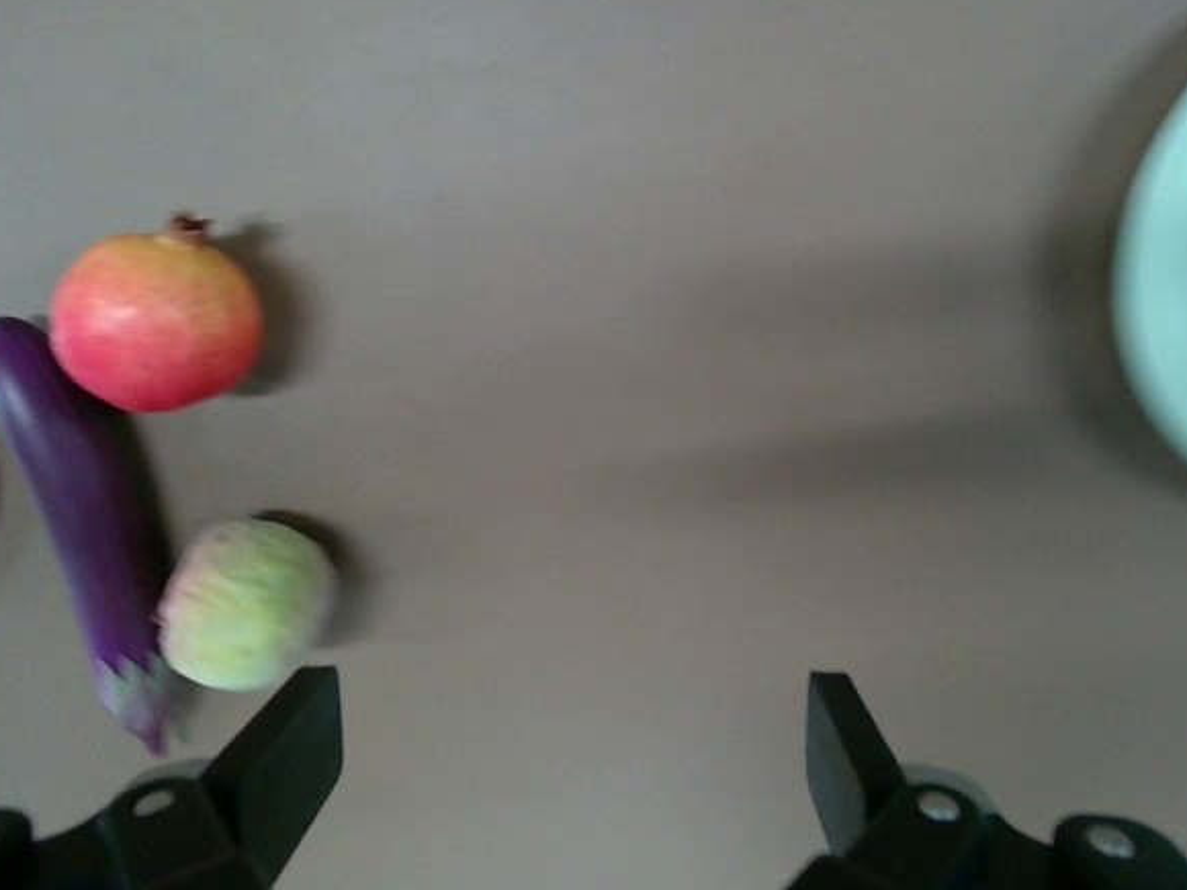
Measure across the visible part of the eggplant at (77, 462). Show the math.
True size ≈ 22.1 cm
Opposite edges: (23, 320), (175, 715)
Size in the image = √((175 − 23)² + (715 − 320)²) = 423 px
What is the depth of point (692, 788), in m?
0.425
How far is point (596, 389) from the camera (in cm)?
36.6
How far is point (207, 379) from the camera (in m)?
0.334
